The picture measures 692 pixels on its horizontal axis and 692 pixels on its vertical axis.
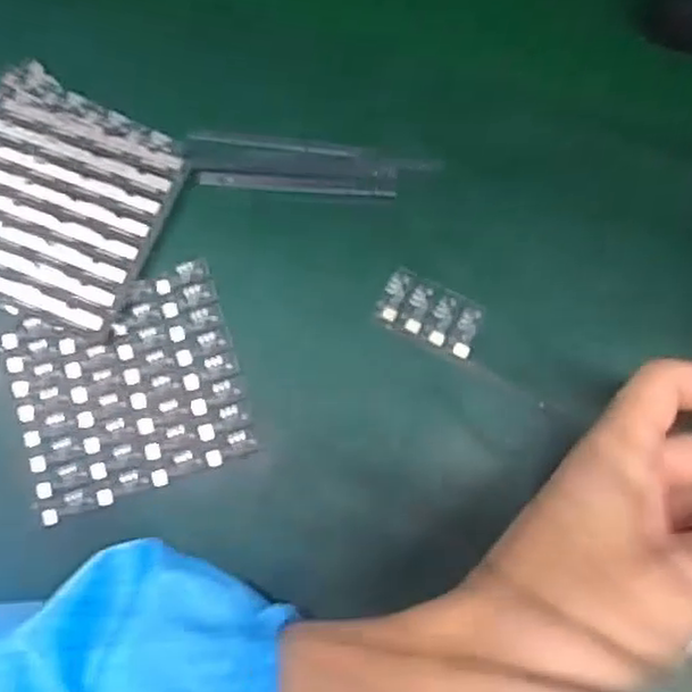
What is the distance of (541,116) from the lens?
0.385 m

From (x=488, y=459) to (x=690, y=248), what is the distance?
135mm

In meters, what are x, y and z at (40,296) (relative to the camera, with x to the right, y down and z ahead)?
(-0.143, -0.023, 0.373)

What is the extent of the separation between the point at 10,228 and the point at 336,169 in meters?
0.159

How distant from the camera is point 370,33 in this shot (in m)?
0.415

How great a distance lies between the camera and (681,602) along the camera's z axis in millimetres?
229

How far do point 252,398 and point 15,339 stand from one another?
0.116m

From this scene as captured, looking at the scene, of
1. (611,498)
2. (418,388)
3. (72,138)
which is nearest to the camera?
(611,498)

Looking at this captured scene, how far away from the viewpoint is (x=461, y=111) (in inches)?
15.67

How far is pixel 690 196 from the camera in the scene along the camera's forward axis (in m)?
0.360

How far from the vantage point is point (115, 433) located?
35.5 cm

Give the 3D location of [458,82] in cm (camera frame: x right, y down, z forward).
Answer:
(5.7, -13.4, 40.0)

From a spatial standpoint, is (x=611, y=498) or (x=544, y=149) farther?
(x=544, y=149)

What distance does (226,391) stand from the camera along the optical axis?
0.356 metres

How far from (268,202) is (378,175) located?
0.054 meters

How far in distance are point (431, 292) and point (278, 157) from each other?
102 millimetres

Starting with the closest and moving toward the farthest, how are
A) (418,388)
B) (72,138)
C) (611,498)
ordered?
(611,498) < (418,388) < (72,138)

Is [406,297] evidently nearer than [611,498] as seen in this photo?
No

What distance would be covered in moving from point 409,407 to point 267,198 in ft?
0.400

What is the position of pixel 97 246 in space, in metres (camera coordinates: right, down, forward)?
(-0.117, -0.047, 0.375)

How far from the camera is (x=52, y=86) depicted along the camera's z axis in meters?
0.404

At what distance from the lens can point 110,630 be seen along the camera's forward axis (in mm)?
253
